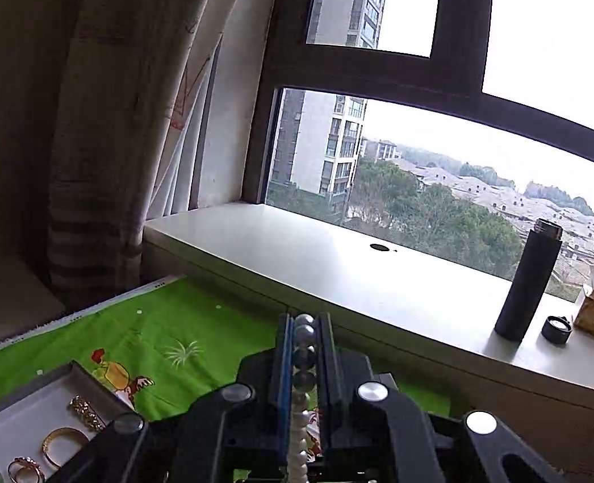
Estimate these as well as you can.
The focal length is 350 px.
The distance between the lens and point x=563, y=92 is 64.0 centimeters.
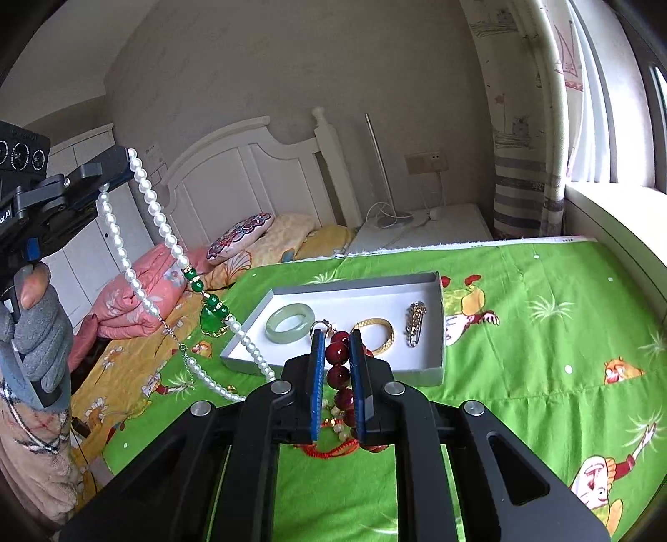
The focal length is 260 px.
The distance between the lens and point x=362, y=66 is 80.0 centimeters.
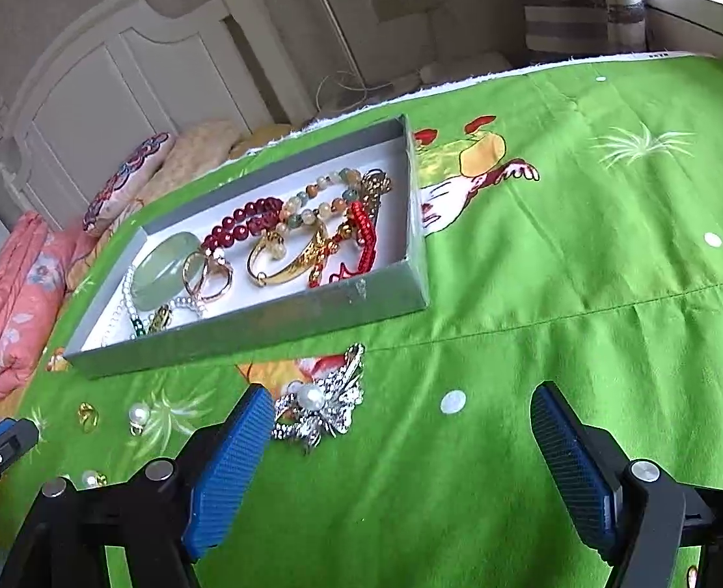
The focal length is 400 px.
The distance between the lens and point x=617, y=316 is 13.6 centimeters.
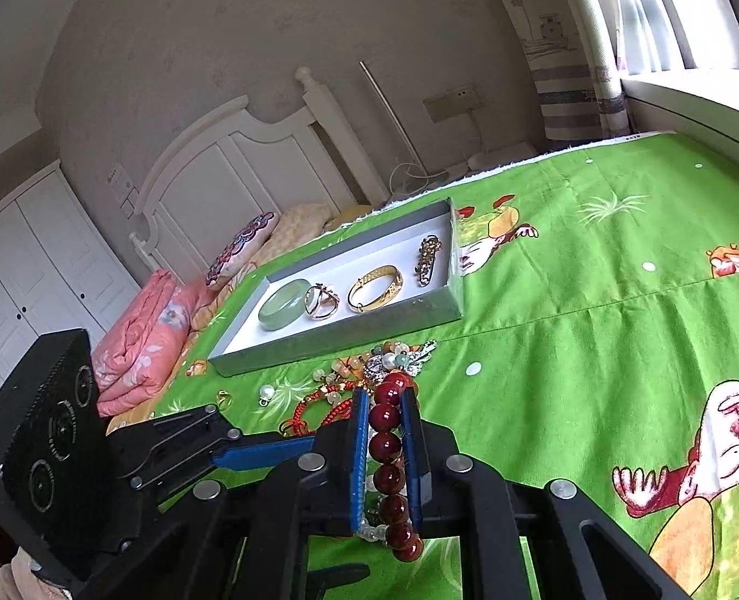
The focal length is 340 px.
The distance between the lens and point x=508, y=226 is 30.5 centimeters.
